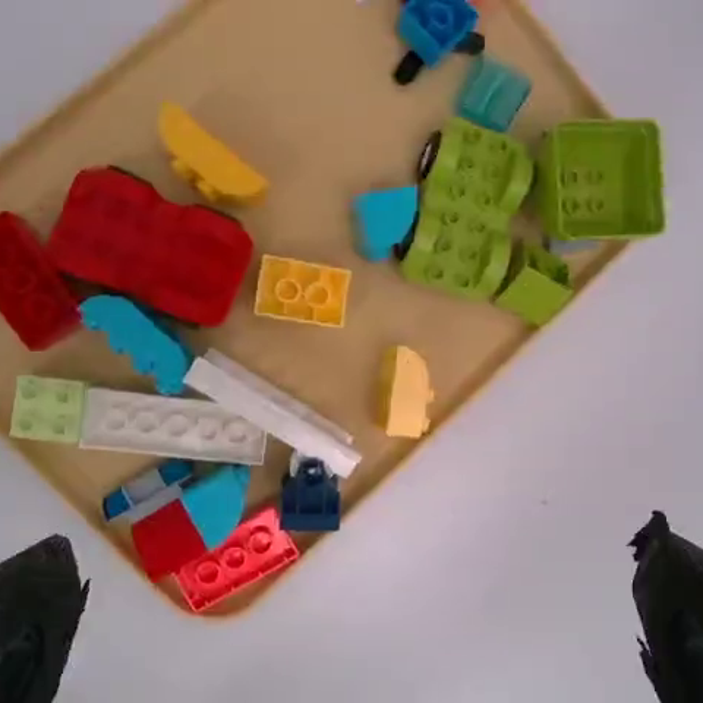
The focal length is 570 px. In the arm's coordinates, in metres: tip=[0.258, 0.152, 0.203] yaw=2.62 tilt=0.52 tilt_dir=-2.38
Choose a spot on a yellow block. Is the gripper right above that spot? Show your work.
Yellow block: at (205, 161)
Where the gripper would land: (296, 440)
Offset right in the image ≈ -0.045 m
Offset up in the image ≈ 0.140 m
Image right, in the arm's axes = (cos(yaw), sin(yaw)) = (cos(2.62), sin(2.62)) = (-0.867, 0.498)
Image up, in the arm's axes = (-sin(yaw), cos(yaw)) = (-0.498, -0.867)
Move = offset right × image right + offset up × image up = -0.045 × (-0.867, 0.498) + 0.140 × (-0.498, -0.867) = (-0.031, -0.144) m
Target = tip + move = (0.258, 0.152) + (-0.031, -0.144) = (0.227, 0.008) m
Distance to move = √((-0.031)² + (-0.144)²) = 0.147 m
Lined up (within 0.02 m)? 0.147 ≥ 0.02, so no
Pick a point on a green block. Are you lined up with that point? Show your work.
Green block: at (49, 403)
Where the gripper would land: (296, 440)
Offset right in the image ≈ -0.124 m
Offset up in the image ≈ 0.019 m
Image right, in the arm's axes = (cos(yaw), sin(yaw)) = (cos(2.62), sin(2.62)) = (-0.867, 0.498)
Image up, in the arm's axes = (-sin(yaw), cos(yaw)) = (-0.498, -0.867)
Move = offset right × image right + offset up × image up = -0.124 × (-0.867, 0.498) + 0.019 × (-0.498, -0.867) = (0.098, -0.078) m
Target = tip + move = (0.258, 0.152) + (0.098, -0.078) = (0.356, 0.074) m
Distance to move = √(0.098² + (-0.078)²) = 0.125 m
Lined up (within 0.02 m)? 0.125 ≥ 0.02, so no
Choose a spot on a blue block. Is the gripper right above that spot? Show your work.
Blue block: at (429, 25)
Where the gripper would land: (296, 440)
Offset right in the image ≈ 0.073 m
Offset up in the image ≈ 0.226 m
Image right, in the arm's axes = (cos(yaw), sin(yaw)) = (cos(2.62), sin(2.62)) = (-0.867, 0.498)
Image up, in the arm's axes = (-sin(yaw), cos(yaw)) = (-0.498, -0.867)
Move = offset right × image right + offset up × image up = 0.073 × (-0.867, 0.498) + 0.226 × (-0.498, -0.867) = (-0.176, -0.160) m
Target = tip + move = (0.258, 0.152) + (-0.176, -0.160) = (0.082, -0.008) m
Distance to move = √((-0.176)² + (-0.160)²) = 0.238 m
Lined up (within 0.02 m)? 0.238 ≥ 0.02, so no
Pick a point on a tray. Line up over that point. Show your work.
Tray: at (287, 79)
Where the gripper would land: (296, 440)
Offset right in the image ≈ -0.004 m
Offset up in the image ≈ 0.201 m
Image right, in the arm's axes = (cos(yaw), sin(yaw)) = (cos(2.62), sin(2.62)) = (-0.867, 0.498)
Image up, in the arm's axes = (-sin(yaw), cos(yaw)) = (-0.498, -0.867)
Move = offset right × image right + offset up × image up = -0.004 × (-0.867, 0.498) + 0.201 × (-0.498, -0.867) = (-0.097, -0.176) m
Target = tip + move = (0.258, 0.152) + (-0.097, -0.176) = (0.161, -0.024) m
Distance to move = √((-0.097)² + (-0.176)²) = 0.201 m
Lined up to begin with (within 0.02 m)? 0.201 ≥ 0.02, so no
